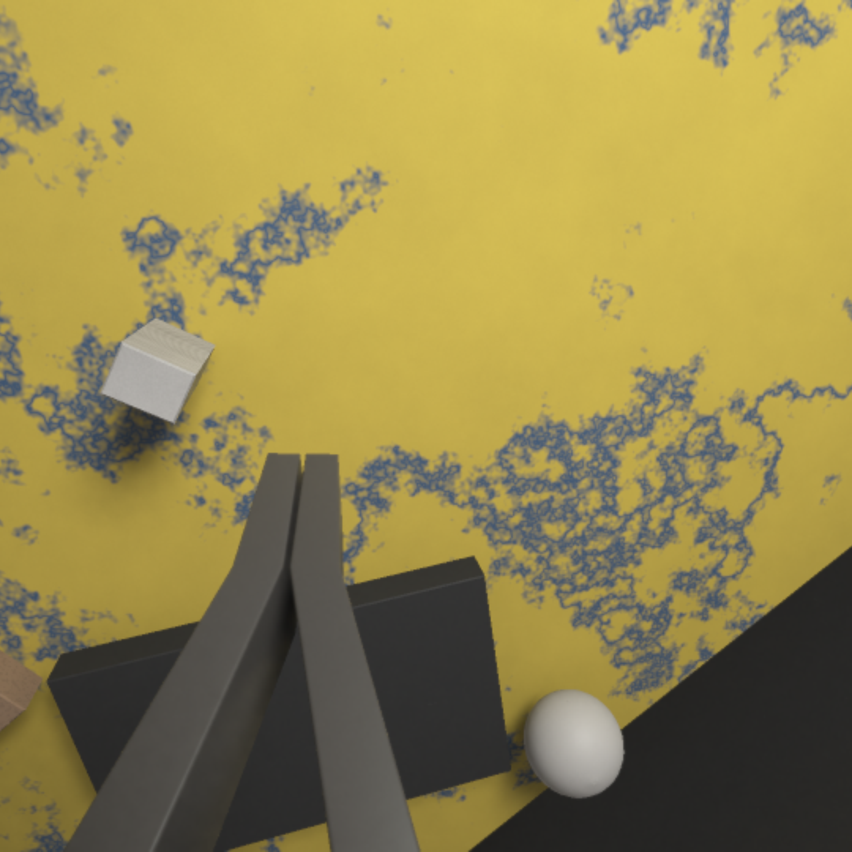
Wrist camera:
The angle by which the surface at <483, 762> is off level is 0 degrees.
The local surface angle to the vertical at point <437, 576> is 0 degrees.
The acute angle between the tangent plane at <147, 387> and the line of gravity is 90 degrees.
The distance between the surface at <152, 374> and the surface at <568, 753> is 0.309 m.
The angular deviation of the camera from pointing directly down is 21 degrees.
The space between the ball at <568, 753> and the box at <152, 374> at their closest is 0.279 m.
